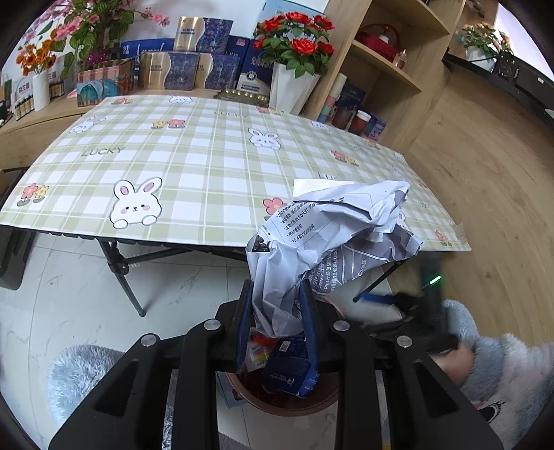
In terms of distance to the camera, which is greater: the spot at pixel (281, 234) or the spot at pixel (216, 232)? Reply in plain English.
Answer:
The spot at pixel (216, 232) is further.
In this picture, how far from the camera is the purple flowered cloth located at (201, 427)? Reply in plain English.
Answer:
I don't see a purple flowered cloth.
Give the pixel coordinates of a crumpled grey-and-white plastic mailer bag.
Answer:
(332, 235)
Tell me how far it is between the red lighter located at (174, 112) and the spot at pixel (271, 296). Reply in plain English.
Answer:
I don't see the red lighter anywhere in the frame.
